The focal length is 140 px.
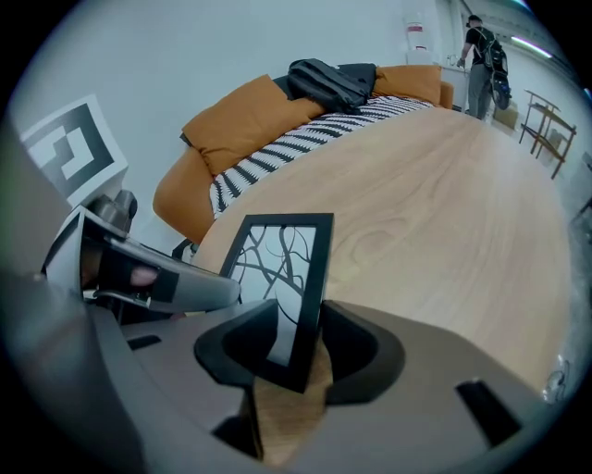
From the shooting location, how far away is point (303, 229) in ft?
0.433

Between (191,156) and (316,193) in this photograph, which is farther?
(191,156)

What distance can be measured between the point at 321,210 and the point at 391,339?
0.450 feet

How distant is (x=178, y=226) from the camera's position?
0.273 m

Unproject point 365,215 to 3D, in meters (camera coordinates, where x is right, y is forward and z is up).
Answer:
(0.071, 0.139, 0.020)

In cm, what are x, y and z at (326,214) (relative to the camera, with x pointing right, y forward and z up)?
(2.7, 13.7, 2.0)

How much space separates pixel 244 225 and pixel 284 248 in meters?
0.054

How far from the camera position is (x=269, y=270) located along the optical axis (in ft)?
0.404

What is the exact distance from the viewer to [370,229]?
5.09 inches

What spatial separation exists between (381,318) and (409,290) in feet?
0.174

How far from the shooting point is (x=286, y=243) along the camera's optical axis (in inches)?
5.19

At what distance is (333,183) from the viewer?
17.8 centimetres

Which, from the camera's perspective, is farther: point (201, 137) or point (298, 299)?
point (201, 137)

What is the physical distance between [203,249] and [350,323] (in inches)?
8.46

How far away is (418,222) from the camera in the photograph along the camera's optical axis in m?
0.115

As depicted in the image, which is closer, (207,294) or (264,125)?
(207,294)

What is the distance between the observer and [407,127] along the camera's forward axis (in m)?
0.216

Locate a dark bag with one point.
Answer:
(333, 82)
